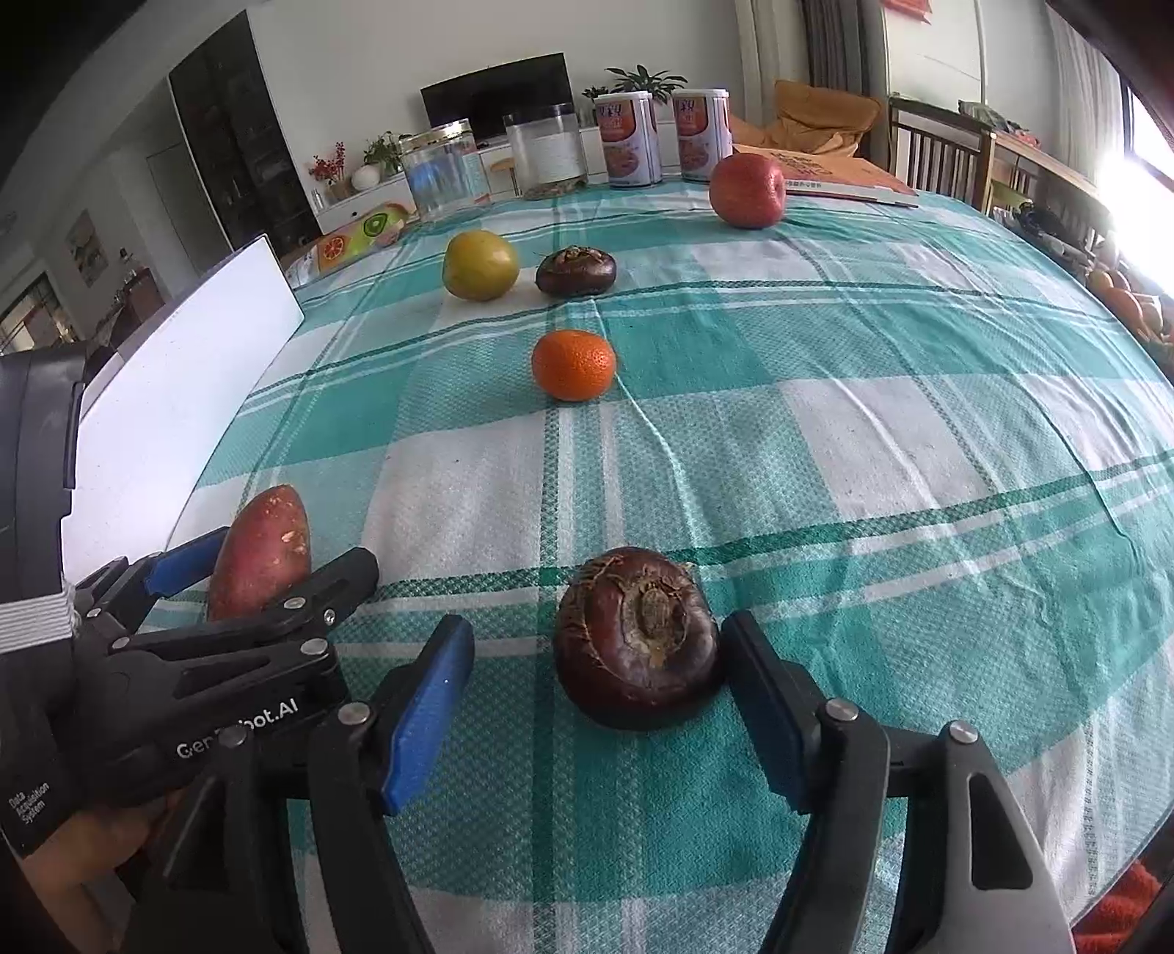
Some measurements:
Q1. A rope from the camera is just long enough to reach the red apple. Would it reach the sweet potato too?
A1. Yes

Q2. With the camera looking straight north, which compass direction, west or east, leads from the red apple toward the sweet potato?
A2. West

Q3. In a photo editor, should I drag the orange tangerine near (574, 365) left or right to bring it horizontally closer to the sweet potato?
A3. Left

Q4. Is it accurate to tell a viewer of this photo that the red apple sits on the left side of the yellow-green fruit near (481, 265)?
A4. No

